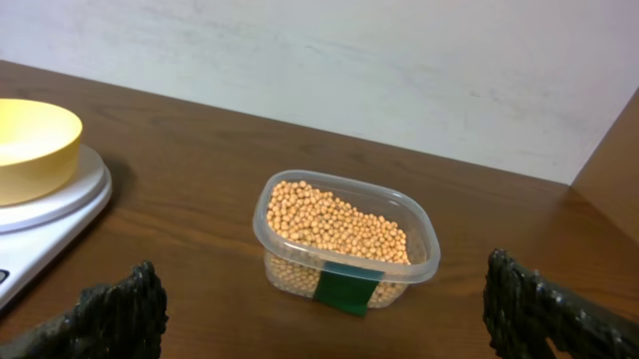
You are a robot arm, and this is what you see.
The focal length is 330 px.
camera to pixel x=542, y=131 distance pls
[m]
~0.62 m.
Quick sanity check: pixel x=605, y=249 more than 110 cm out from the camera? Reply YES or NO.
NO.
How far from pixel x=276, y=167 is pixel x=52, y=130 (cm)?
~25 cm.
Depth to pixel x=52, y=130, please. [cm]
~30 cm.
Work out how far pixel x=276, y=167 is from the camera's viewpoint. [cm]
~47 cm.
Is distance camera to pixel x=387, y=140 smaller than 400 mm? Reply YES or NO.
NO.
